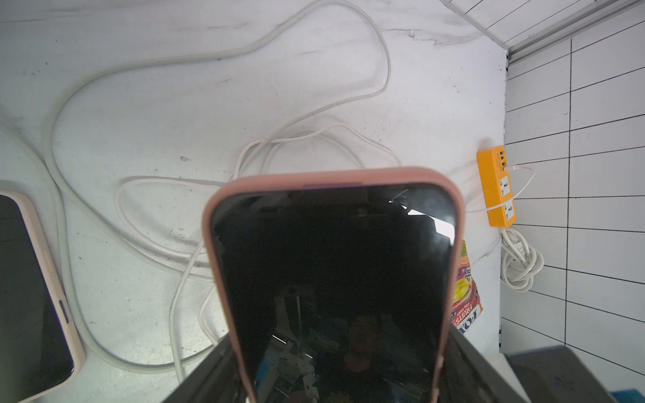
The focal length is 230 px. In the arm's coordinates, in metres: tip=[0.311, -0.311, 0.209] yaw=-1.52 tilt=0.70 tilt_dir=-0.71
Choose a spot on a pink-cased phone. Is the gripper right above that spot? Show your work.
Pink-cased phone: at (401, 175)
Where the gripper would land: (246, 250)
Error right in the picture ~ -0.002 m
Error up in the picture ~ 0.056 m
Picture right, in the arm's axes = (cos(yaw), sin(yaw)) = (cos(-1.52), sin(-1.52)) = (0.051, -0.999)
Picture up, in the arm's axes = (-sin(yaw), cos(yaw)) = (0.999, 0.051)
Move = error right * picture right + error up * picture up = -0.002 * (0.051, -0.999) + 0.056 * (0.999, 0.051) = (0.056, 0.005) m
Goal = tip + move = (0.311, -0.311) + (0.056, 0.005) = (0.367, -0.306) m
Distance to move = sqrt(0.056**2 + 0.005**2) = 0.056 m
Lined up (within 0.02 m)? 0.056 >= 0.02, so no
